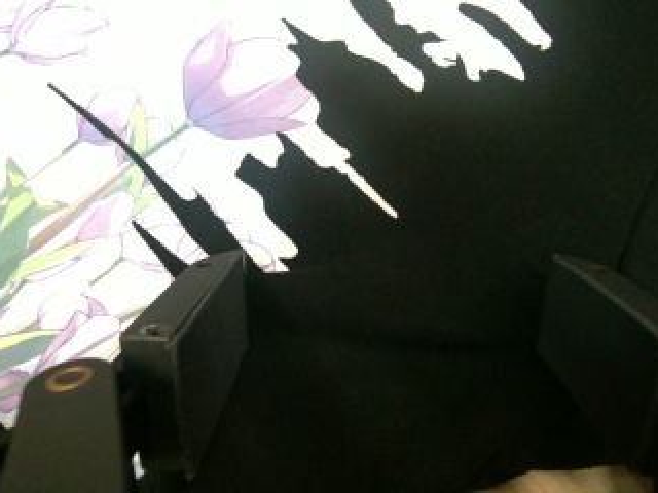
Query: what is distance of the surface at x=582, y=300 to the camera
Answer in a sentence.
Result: Seen from the camera, the surface at x=582, y=300 lies at a depth of 7.8 cm.
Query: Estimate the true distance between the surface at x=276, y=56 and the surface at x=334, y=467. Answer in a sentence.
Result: A straight line from the surface at x=276, y=56 to the surface at x=334, y=467 would be 10.2 cm long.
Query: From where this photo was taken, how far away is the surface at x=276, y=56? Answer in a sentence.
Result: Measured from the camera, the surface at x=276, y=56 is 12.2 cm away.
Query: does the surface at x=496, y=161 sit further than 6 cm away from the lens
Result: yep
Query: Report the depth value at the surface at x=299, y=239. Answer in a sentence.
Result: The surface at x=299, y=239 sits 9.8 cm from the camera.
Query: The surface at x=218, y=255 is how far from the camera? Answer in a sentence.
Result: Measured from the camera, the surface at x=218, y=255 is 10.2 cm away.
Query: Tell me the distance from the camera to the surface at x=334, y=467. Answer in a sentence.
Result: Relative to the camera, the surface at x=334, y=467 sits at a depth of 8.6 cm.
